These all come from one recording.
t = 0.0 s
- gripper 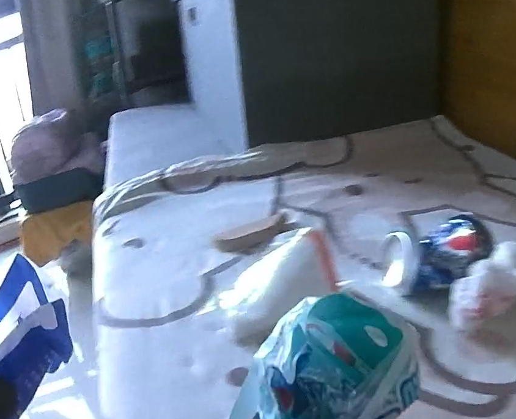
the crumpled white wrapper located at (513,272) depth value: 32.7 cm
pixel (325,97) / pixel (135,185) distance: 31.6 cm
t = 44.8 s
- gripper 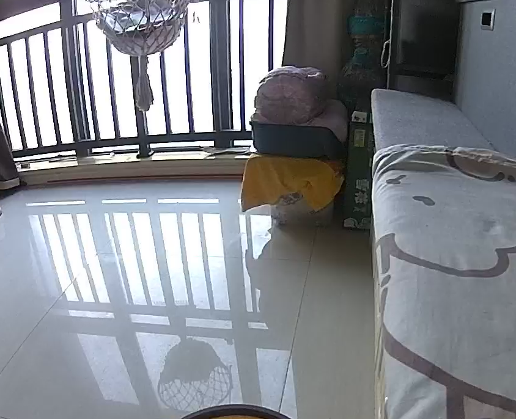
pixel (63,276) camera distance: 151.7 cm
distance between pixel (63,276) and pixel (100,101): 116.2 cm
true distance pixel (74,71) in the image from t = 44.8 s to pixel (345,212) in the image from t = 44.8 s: 166.3 cm
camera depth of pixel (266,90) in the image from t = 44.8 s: 155.0 cm
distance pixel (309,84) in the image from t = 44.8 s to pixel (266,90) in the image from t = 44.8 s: 15.3 cm
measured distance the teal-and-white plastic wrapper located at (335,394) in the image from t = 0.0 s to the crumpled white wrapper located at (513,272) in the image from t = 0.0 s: 29.4 cm
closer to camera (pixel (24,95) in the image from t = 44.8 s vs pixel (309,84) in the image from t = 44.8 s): pixel (309,84) in the image from t = 44.8 s
